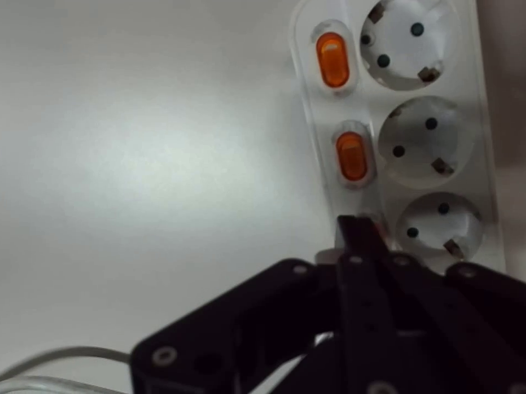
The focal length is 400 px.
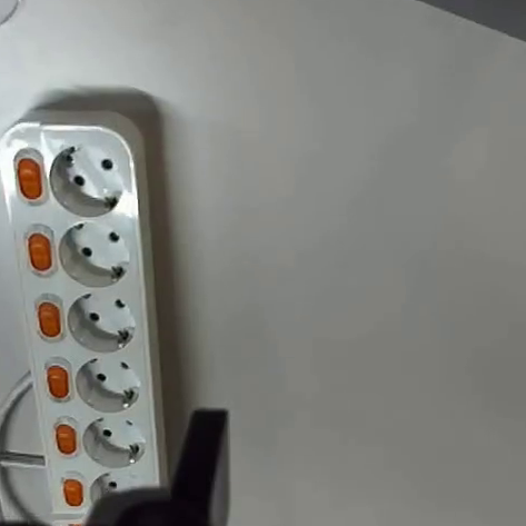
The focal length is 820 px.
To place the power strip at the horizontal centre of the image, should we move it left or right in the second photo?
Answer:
right
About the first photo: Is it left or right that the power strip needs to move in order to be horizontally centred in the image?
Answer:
left
